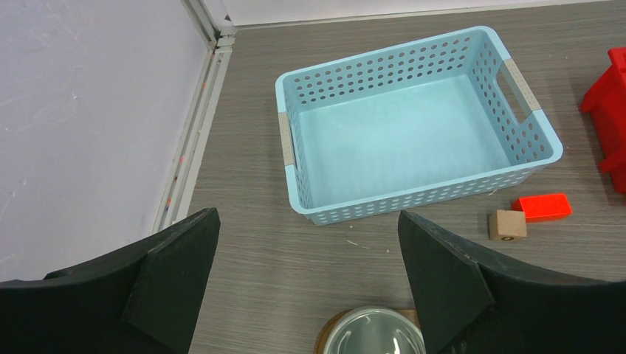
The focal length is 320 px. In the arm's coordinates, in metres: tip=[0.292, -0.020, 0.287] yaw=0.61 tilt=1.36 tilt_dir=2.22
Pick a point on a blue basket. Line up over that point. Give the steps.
Blue basket: pixel (405, 136)
Spot straight below the gripper: (346, 295)
Error right in the picture: about 0.095 m
Error up in the picture: about 0.213 m
Picture right, in the arm's axes = (cos(yaw), sin(yaw)) = (cos(0.61), sin(0.61)) = (0.820, 0.573)
Picture up, in the arm's axes = (-sin(yaw), cos(yaw)) = (-0.573, 0.820)
Move = error right * picture right + error up * picture up = 0.095 * (0.820, 0.573) + 0.213 * (-0.573, 0.820) = (-0.044, 0.229) m
New position = tip + move = (0.292, -0.020) + (-0.044, 0.229) = (0.248, 0.209) m
Distance to move = sqrt((-0.044)^2 + 0.229^2) = 0.233 m
Lined up before the move (within 0.02 m)? 0.233 >= 0.02, so no
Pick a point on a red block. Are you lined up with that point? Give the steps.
Red block: pixel (544, 208)
Spot straight below the gripper: (346, 295)
Error right in the picture: about 0.233 m
Error up in the picture: about 0.086 m
Picture right, in the arm's axes = (cos(yaw), sin(yaw)) = (cos(0.61), sin(0.61)) = (0.820, 0.573)
Picture up, in the arm's axes = (-sin(yaw), cos(yaw)) = (-0.573, 0.820)
Move = error right * picture right + error up * picture up = 0.233 * (0.820, 0.573) + 0.086 * (-0.573, 0.820) = (0.142, 0.204) m
New position = tip + move = (0.292, -0.020) + (0.142, 0.204) = (0.434, 0.184) m
Distance to move = sqrt(0.142^2 + 0.204^2) = 0.249 m
Lined up (within 0.02 m)? 0.249 >= 0.02, so no
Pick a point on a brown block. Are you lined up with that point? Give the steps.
Brown block: pixel (507, 220)
Spot straight below the gripper: (346, 295)
Error right in the picture: about 0.189 m
Error up in the picture: about 0.072 m
Picture right, in the arm's axes = (cos(yaw), sin(yaw)) = (cos(0.61), sin(0.61)) = (0.820, 0.573)
Picture up, in the arm's axes = (-sin(yaw), cos(yaw)) = (-0.573, 0.820)
Move = error right * picture right + error up * picture up = 0.189 * (0.820, 0.573) + 0.072 * (-0.573, 0.820) = (0.114, 0.167) m
New position = tip + move = (0.292, -0.020) + (0.114, 0.167) = (0.406, 0.147) m
Distance to move = sqrt(0.114^2 + 0.167^2) = 0.202 m
Lined up (within 0.02 m)? 0.202 >= 0.02, so no
